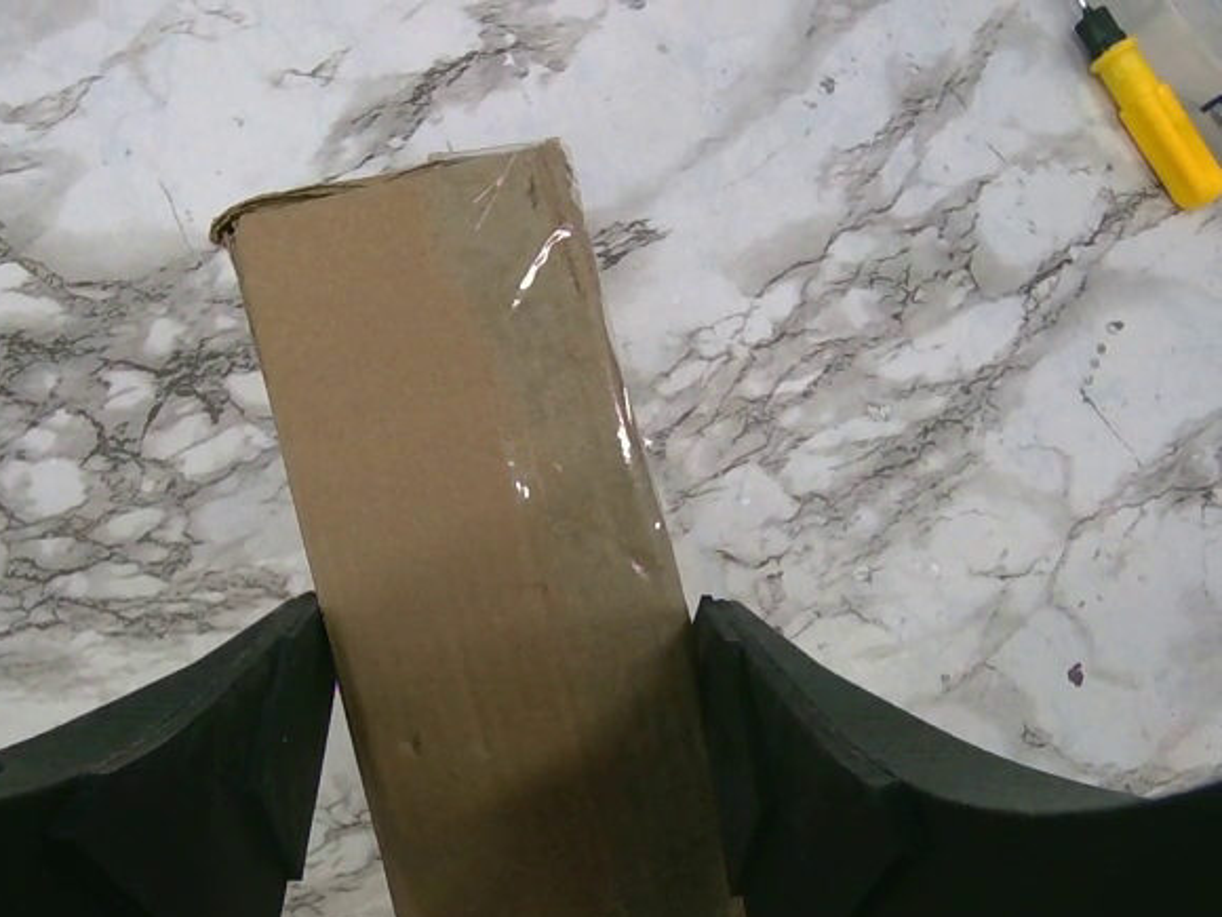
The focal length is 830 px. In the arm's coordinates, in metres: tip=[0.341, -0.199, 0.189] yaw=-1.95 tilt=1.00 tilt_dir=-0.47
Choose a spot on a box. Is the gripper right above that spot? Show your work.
Box: at (489, 547)
Going straight down, the gripper lands at: (517, 620)
Offset right in the picture ≈ -0.005 m
Offset up in the picture ≈ 0.012 m
Picture right, in the arm's axes = (cos(yaw), sin(yaw)) = (cos(-1.95), sin(-1.95)) = (-0.370, -0.929)
Picture up, in the arm's axes = (-sin(yaw), cos(yaw)) = (0.929, -0.370)
Move = offset right × picture right + offset up × picture up = -0.005 × (-0.370, -0.929) + 0.012 × (0.929, -0.370) = (0.013, 0.000) m
Target = tip + move = (0.341, -0.199) + (0.013, 0.000) = (0.354, -0.199) m
Length of the move = √(0.013² + 0.000²) = 0.013 m
Lined up (within 0.02 m)? 0.013 < 0.02, so yes
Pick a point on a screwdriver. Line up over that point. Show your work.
Screwdriver: at (1159, 125)
Going straight down, the gripper lands at: (517, 620)
Offset right in the picture ≈ 0.300 m
Offset up in the picture ≈ 0.215 m
Picture right, in the arm's axes = (cos(yaw), sin(yaw)) = (cos(-1.95), sin(-1.95)) = (-0.370, -0.929)
Picture up, in the arm's axes = (-sin(yaw), cos(yaw)) = (0.929, -0.370)
Move = offset right × picture right + offset up × picture up = 0.300 × (-0.370, -0.929) + 0.215 × (0.929, -0.370) = (0.089, -0.358) m
Target = tip + move = (0.341, -0.199) + (0.089, -0.358) = (0.430, -0.557) m
Length of the move = √(0.089² + (-0.358)²) = 0.369 m
Lined up to begin with (within 0.02 m)? 0.369 ≥ 0.02, so no
